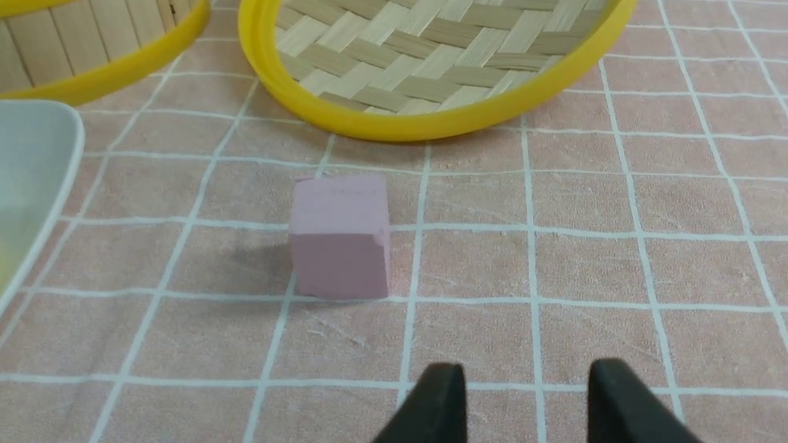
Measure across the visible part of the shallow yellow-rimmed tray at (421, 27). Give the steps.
True size: about 20.9 cm
Edge pixels: (240, 32), (620, 32)
Size in pixels = 620 - 240 = 380 px
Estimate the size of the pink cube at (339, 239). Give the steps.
True size: about 4.8 cm
Edge pixels: (337, 177), (342, 299)
Size in pixels = sqrt((342 - 337)^2 + (299 - 177)^2) = 122 px
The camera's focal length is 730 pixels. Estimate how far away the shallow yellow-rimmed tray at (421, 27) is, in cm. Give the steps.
Distance = focal length * true size / size in pixels = 730 * 20.9 / 380 = 40.1 cm
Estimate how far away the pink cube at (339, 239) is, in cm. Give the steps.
Distance = focal length * true size / size in pixels = 730 * 4.8 / 122 = 28.7 cm
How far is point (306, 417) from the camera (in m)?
0.247
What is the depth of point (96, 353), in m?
0.263
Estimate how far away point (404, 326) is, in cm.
27.7
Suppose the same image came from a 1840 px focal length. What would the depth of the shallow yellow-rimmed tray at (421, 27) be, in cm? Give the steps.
Distance = focal length * true size / size in pixels = 1840 * 20.9 / 380 = 101.2 cm
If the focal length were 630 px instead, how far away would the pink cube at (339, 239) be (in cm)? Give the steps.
Distance = focal length * true size / size in pixels = 630 * 4.8 / 122 = 24.8 cm
